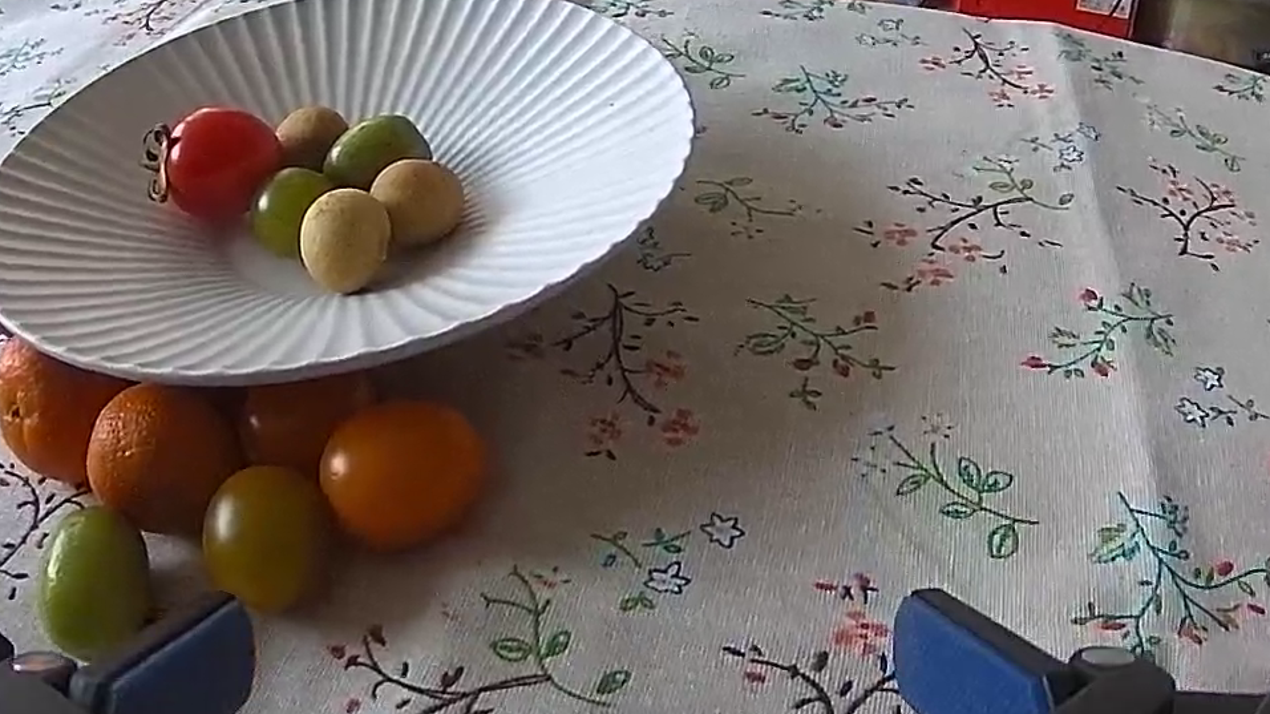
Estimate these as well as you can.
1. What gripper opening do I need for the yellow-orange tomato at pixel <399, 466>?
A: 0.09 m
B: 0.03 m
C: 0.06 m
B
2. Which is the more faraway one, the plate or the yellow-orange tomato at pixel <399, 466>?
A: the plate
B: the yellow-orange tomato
A
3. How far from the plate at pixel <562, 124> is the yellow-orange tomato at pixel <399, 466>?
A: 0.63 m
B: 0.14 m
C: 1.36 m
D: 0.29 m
B
